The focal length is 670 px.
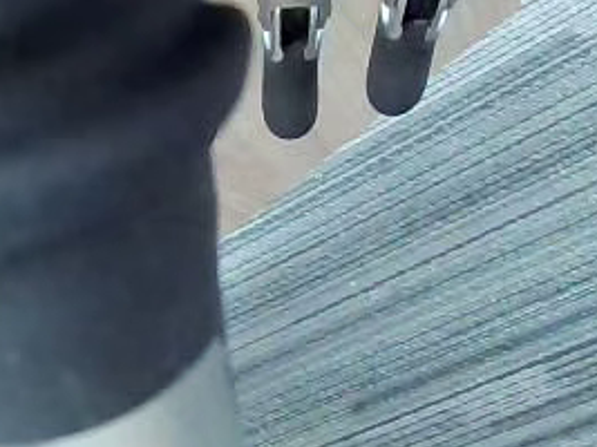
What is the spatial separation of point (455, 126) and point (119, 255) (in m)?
0.612

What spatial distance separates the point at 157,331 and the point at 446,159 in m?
0.592

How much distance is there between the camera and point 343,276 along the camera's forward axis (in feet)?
2.116

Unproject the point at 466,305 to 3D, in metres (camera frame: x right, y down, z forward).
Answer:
(0.143, 0.072, 0.603)

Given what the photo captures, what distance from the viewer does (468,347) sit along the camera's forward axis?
1.949 ft

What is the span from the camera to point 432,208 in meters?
0.636

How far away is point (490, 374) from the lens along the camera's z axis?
58.2 cm

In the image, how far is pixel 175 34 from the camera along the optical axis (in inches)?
2.24

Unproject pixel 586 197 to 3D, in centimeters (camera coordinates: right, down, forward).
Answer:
(23.5, -2.0, 59.7)

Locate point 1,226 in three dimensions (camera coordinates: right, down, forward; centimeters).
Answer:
(-2.8, 0.0, 6.1)

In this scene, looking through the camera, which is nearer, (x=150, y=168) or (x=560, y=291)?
(x=150, y=168)

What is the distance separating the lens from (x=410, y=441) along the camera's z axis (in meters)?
0.587

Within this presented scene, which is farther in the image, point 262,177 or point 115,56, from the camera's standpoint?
point 262,177

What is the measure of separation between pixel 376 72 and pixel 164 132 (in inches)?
5.59

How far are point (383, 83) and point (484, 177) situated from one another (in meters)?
0.457

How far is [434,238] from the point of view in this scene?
2.061 feet

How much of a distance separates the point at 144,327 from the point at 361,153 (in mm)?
609

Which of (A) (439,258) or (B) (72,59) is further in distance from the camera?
(A) (439,258)

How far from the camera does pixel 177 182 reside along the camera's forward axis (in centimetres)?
6.2

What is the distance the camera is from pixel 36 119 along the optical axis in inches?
2.04
